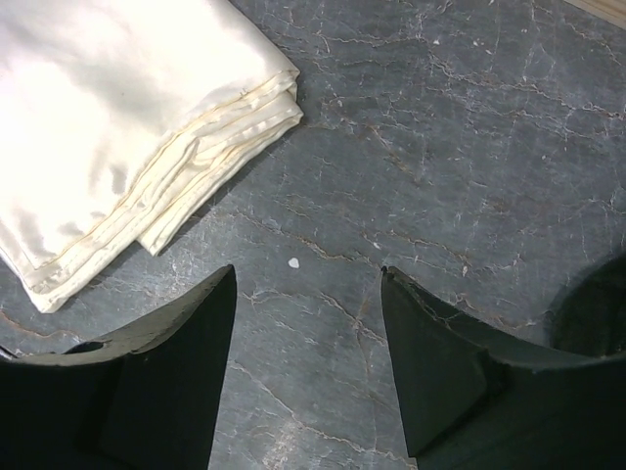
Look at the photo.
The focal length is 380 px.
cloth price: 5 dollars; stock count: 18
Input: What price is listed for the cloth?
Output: 5 dollars
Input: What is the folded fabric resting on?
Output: The folded fabric is resting on the dark grey, stone-look surface.
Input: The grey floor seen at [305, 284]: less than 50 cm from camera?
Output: Yes
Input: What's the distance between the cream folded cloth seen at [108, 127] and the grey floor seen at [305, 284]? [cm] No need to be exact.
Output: 17
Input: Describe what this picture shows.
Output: A folded cream cloth lies on a dark grey veined surface, with two black gripper fingers reaching in from the bottom of the view.
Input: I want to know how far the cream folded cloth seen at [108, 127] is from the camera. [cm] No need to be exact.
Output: 25
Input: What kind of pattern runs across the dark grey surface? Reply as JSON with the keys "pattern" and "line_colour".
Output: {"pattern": "irregular veins like marble or cracked stone", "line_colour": "pale tan and whitish"}
